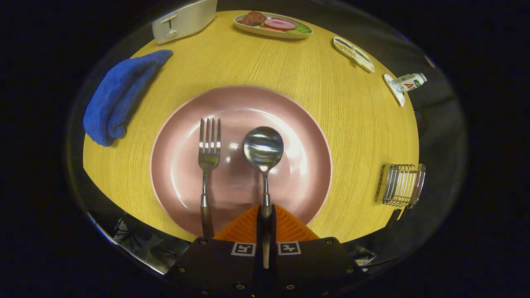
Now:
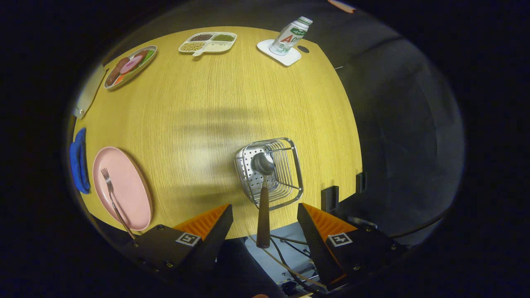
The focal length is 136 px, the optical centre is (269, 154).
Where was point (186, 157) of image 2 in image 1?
[360, 156]
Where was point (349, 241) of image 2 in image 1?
on the gripper
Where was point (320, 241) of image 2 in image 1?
on the gripper
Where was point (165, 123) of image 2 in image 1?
[346, 112]
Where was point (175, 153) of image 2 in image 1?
[352, 148]
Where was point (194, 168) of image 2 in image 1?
[361, 169]
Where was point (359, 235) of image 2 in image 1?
on the gripper
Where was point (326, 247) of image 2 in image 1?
on the gripper
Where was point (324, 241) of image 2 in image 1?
on the gripper
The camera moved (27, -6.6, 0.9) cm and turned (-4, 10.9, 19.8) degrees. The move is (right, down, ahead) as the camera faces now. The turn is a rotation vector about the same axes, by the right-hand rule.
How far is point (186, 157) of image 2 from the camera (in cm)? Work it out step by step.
Same point in image 1: (360, 156)
Lens distortion: too large to triangulate
Depth ≈ 22.6 cm
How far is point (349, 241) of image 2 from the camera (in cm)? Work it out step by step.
Same point in image 1: it moves with the camera, so can't triangulate
Depth ≈ 5.9 cm
